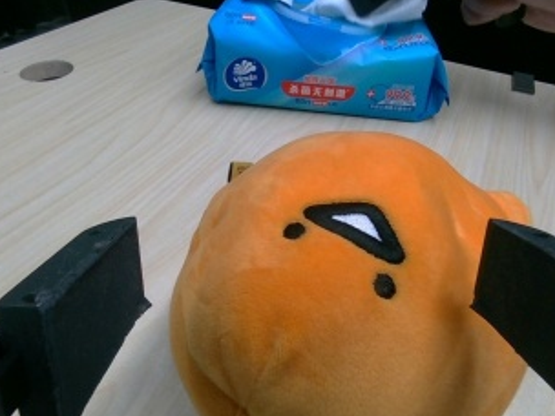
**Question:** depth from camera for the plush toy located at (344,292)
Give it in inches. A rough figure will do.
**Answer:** It's roughly 3 inches from the lens.

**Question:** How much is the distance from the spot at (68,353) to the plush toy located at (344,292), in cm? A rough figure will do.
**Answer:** I'd say 5 centimetres.

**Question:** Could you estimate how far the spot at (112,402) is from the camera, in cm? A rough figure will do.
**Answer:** Close to 17 centimetres.

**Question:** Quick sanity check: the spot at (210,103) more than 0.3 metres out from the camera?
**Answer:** yes

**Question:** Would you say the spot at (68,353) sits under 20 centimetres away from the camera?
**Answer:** yes

